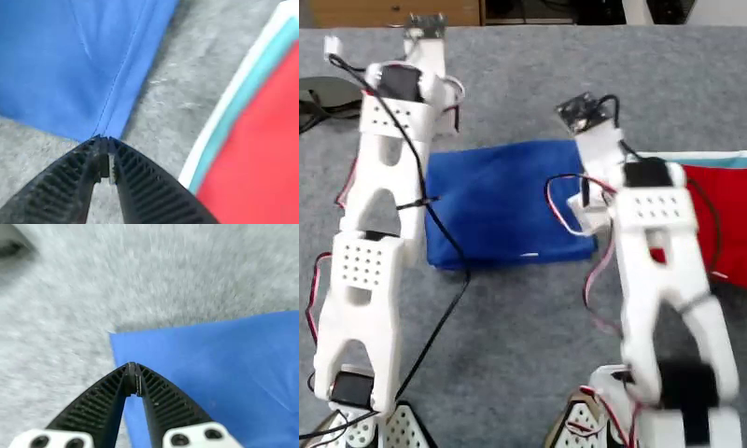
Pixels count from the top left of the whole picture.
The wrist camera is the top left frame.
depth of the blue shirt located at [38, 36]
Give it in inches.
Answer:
I'd estimate 6.9in.
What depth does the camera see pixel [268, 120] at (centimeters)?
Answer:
Depth: 16.9cm.
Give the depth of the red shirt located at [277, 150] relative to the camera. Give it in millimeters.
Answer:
174mm, roughly.
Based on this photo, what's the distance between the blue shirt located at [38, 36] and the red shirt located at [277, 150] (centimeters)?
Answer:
Roughly 15.1cm in a straight line.
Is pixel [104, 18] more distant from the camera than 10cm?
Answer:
yes
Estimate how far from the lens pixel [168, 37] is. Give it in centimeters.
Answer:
I'd estimate 18.8cm.
